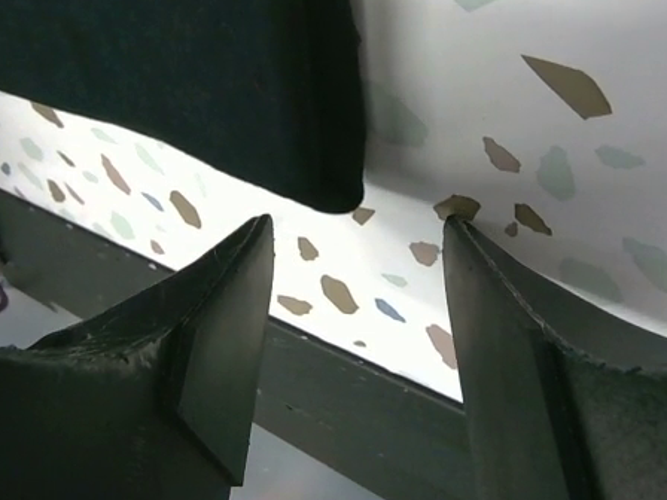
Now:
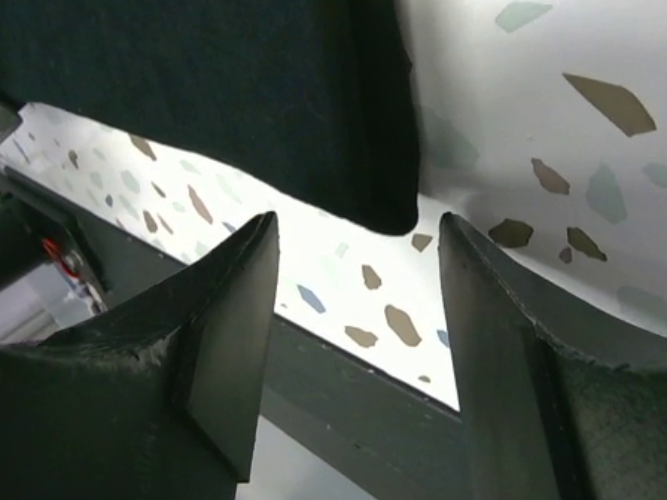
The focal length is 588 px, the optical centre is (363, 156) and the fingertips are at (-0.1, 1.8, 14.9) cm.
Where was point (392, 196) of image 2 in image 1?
[337, 174]
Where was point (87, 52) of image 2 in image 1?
out of view
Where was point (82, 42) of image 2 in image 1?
out of view
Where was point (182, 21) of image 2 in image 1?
out of view
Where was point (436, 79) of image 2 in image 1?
[387, 54]
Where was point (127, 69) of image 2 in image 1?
[29, 32]
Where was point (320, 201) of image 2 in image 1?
[263, 181]
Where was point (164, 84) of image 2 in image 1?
[76, 49]
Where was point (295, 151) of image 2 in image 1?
[235, 129]
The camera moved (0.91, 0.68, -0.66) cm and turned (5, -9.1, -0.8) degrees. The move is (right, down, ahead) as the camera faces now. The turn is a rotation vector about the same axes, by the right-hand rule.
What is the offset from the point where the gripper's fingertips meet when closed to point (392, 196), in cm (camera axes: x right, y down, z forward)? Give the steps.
Same point in image 1: (337, 174)
Lens distortion: small
Corrected for the turn = (337, 174) rotated by (-5, 9.1, 0.8) degrees = (430, 226)
Shift in x = 430 - 392 = 38 px
Pixels from centre = 430 - 363 = 67 px
Depth = (focal length × move right - pixels from centre × move ahead) / shift = (588 × 0.91 - 67 × (-0.66)) / 38 = (535.08 - (-44.22)) / 38 = 579.3 / 38 = 15.2 cm
Right of the camera = (x - centre x) × depth / focal length = (392 - 363) × 15.2 / 588 = 0.7 cm
Down from the camera = (y - centre y) × depth / focal length = (196 - 156) × 15.2 / 588 = 1.0 cm
From the fingertips = (right, down, depth) - fingertips = (0.7, 1.0, 15.2) - (-0.1, 1.8, 14.9) = (0.8, -0.8, 0.3) cm
Between the fingers? maybe
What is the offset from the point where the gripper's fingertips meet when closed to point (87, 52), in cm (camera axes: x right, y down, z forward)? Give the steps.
Same point in image 1: out of view, so can't triangulate
Depth by eye ≈ 21.5 cm
Right of the camera = (x - centre x) × depth / focal length = (87 - 363) × 21.5 / 588 = -10.1 cm
Down from the camera = (y - centre y) × depth / focal length = (52 - 156) × 21.5 / 588 = -3.8 cm
From the fingertips = (right, down, depth) - fingertips = (-10.1, -3.8, 21.5) - (-0.1, 1.8, 14.9) = (-10.0, -5.6, 6.6) cm
Between the fingers? no
